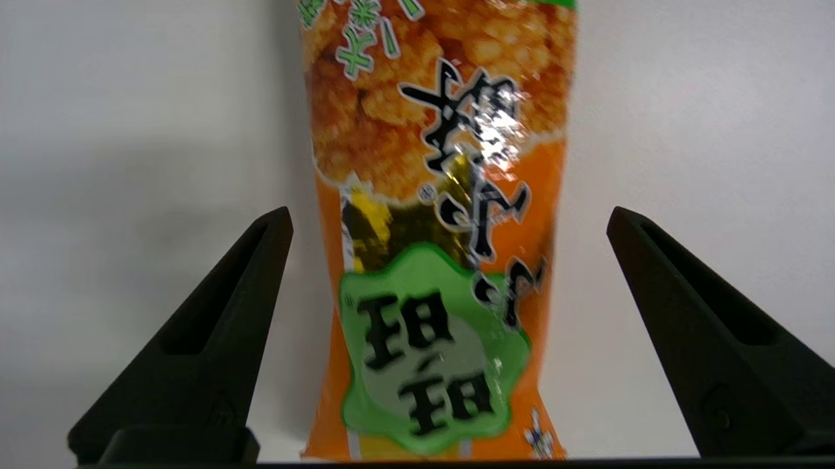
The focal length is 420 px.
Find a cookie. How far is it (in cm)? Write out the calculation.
Location: (443, 228)
Edges: (323, 230), (554, 230)
Apparent span = 554 − 323 = 231 px
Real span ≈ 7.5 cm
Depth = focal length × real span / apparent span = 420 × 7.5 / 231 = 13.6 cm
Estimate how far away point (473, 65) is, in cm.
11.6
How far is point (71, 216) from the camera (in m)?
0.178
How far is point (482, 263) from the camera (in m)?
0.128
